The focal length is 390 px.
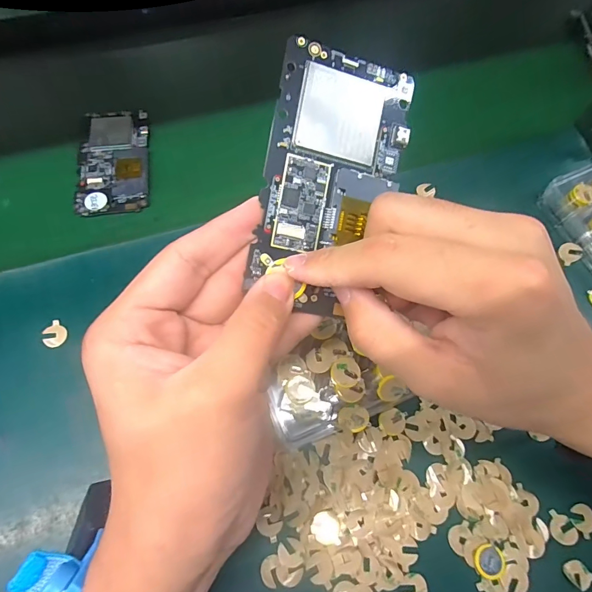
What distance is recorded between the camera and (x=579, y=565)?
0.26m

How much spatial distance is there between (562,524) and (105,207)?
446 millimetres

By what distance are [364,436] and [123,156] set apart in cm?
33.8

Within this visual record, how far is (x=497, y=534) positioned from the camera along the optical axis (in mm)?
261

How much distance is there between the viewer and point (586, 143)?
38.3 centimetres

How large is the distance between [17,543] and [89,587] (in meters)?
0.16

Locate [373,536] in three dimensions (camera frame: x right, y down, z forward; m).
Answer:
(0.051, 0.160, 0.256)

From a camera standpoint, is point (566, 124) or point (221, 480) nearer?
point (221, 480)

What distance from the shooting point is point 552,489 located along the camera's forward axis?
276 millimetres

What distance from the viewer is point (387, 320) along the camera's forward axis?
0.544ft

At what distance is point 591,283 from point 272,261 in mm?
317

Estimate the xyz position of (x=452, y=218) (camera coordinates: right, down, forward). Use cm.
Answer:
(6.2, -3.1, 15.3)

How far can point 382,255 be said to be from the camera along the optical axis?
149 mm

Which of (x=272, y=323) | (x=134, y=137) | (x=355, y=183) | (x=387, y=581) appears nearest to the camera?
(x=272, y=323)

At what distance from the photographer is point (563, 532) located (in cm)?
26.5

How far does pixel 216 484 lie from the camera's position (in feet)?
0.45

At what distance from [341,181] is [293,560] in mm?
239

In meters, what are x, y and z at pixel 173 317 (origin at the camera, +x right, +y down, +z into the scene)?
(-0.054, 0.009, 0.169)

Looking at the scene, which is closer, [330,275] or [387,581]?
[330,275]

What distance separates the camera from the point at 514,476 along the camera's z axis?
0.915 ft

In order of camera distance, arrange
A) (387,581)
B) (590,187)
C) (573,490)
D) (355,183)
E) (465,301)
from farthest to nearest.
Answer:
(590,187)
(573,490)
(387,581)
(355,183)
(465,301)

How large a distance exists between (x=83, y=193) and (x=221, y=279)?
0.27m

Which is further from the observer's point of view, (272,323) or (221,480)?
(272,323)
